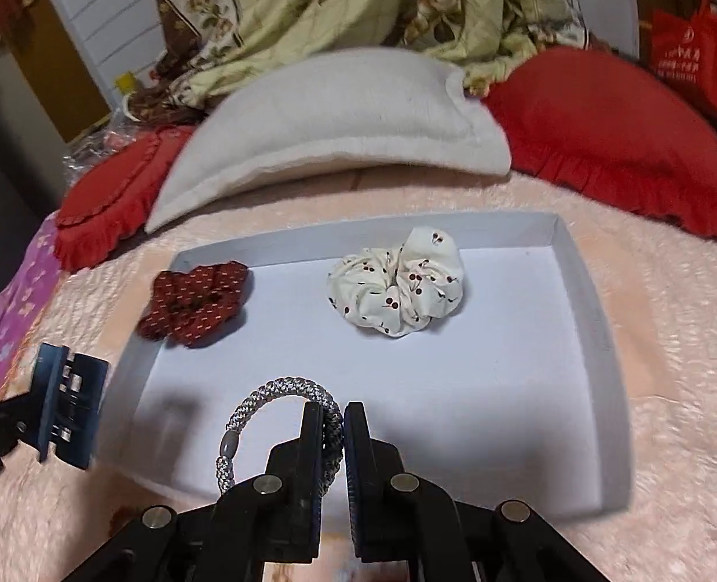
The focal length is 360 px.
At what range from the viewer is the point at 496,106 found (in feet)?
1.28

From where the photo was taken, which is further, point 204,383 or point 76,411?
point 204,383

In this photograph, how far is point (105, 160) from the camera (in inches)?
19.81

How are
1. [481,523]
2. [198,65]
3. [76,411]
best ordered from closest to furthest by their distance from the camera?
1. [481,523]
2. [76,411]
3. [198,65]

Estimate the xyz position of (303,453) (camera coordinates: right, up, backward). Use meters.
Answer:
(-0.014, -0.042, -0.086)

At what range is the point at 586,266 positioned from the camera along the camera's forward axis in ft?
0.64

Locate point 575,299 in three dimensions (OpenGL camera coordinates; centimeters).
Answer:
(14.7, -0.2, -21.0)

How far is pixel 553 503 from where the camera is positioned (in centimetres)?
14.0

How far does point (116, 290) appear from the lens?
0.36 meters

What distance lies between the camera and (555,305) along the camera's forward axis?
21.8 centimetres

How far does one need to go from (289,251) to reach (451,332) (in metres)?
0.15

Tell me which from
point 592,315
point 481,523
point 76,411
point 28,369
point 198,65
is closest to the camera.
point 481,523

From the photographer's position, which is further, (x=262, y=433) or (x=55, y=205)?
(x=55, y=205)

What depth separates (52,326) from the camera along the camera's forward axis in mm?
361

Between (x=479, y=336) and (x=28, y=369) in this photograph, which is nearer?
(x=479, y=336)

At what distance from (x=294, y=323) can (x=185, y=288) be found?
107mm

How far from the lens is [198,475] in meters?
0.19

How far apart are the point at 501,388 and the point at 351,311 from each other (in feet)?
0.33

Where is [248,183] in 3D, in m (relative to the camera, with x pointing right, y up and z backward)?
(-0.115, 0.116, -0.356)

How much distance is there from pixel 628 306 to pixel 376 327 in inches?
7.31

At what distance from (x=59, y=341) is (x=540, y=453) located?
1.668 feet

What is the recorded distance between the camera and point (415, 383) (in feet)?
0.67

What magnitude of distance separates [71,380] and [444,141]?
1.093 ft
